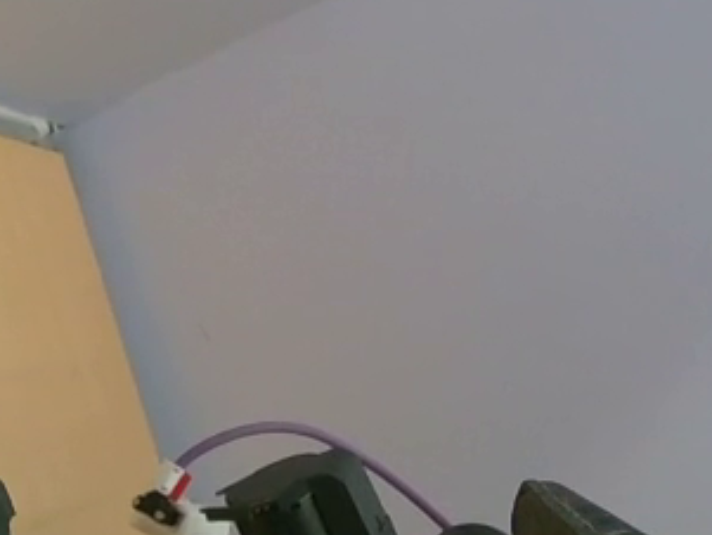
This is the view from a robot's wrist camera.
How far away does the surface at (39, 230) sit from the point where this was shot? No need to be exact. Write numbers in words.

eight hundred fifty-six millimetres

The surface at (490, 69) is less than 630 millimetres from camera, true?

no

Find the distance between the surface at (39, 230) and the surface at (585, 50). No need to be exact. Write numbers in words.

five hundred fifteen millimetres

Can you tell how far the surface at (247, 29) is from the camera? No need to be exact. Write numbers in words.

nine hundred twenty-five millimetres

